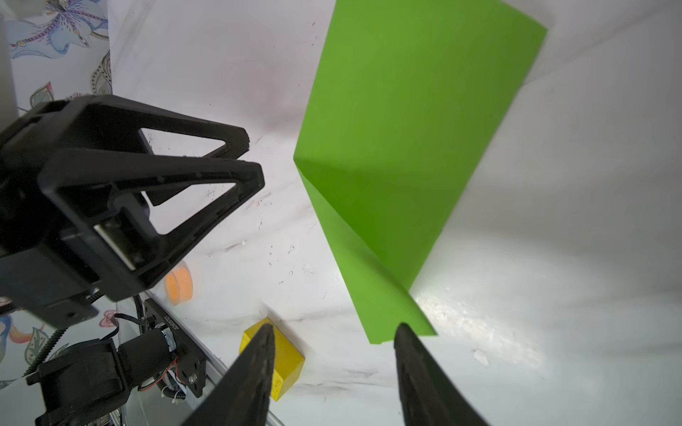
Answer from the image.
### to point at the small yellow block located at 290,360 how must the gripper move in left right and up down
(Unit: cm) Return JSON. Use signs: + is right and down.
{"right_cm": -3.8, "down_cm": 13.7}

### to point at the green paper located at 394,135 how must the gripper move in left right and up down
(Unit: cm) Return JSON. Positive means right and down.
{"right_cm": 3.6, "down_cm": -5.9}

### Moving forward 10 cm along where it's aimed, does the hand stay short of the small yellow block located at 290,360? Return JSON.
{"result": false}

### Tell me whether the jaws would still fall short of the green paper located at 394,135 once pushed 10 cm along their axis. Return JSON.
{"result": false}

